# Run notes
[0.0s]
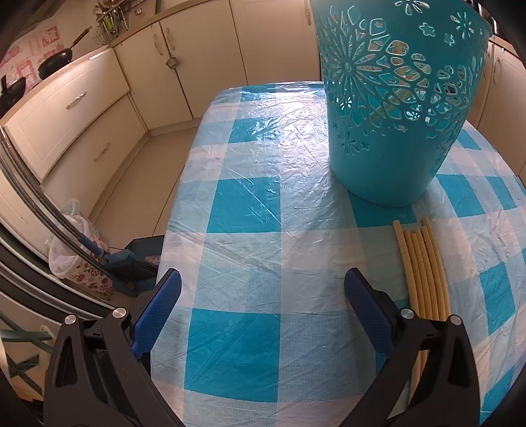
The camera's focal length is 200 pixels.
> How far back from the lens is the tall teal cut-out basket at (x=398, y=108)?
7.6 cm
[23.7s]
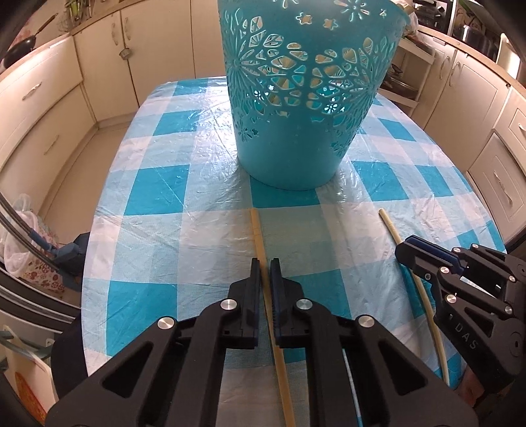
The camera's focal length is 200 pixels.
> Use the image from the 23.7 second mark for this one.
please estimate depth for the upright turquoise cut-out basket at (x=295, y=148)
13.0 cm
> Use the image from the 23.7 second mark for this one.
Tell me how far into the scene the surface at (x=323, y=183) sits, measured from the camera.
17.4 cm
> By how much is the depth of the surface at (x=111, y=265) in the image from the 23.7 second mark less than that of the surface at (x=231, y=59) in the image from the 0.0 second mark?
64.7 cm
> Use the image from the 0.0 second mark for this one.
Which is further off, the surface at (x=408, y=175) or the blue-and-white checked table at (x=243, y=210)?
the blue-and-white checked table at (x=243, y=210)
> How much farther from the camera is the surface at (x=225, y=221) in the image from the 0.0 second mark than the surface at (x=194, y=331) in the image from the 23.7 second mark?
9.3 cm
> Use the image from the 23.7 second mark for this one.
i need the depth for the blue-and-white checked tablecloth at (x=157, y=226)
14.2 cm
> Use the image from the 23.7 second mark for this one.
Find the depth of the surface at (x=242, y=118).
13.1 cm
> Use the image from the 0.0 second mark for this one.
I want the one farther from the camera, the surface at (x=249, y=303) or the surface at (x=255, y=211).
the surface at (x=255, y=211)
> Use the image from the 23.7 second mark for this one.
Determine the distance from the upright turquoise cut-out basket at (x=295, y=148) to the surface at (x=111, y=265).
16.1 cm
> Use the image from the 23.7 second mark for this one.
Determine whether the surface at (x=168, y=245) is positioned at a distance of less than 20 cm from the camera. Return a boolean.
true
